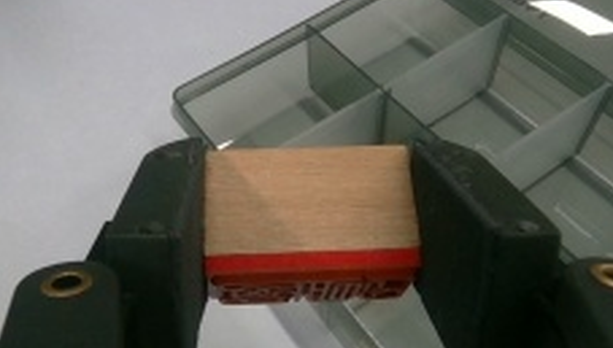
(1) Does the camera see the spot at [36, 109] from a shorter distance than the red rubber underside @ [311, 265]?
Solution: no
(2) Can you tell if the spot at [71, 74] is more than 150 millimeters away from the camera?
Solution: yes
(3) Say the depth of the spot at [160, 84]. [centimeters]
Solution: Around 28.6 centimeters.
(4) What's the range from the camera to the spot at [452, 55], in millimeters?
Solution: The spot at [452, 55] sits about 233 millimeters away.
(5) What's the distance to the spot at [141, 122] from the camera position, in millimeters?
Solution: Approximately 272 millimeters.
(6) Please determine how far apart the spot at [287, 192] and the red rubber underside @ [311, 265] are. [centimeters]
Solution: approx 1.4 centimeters
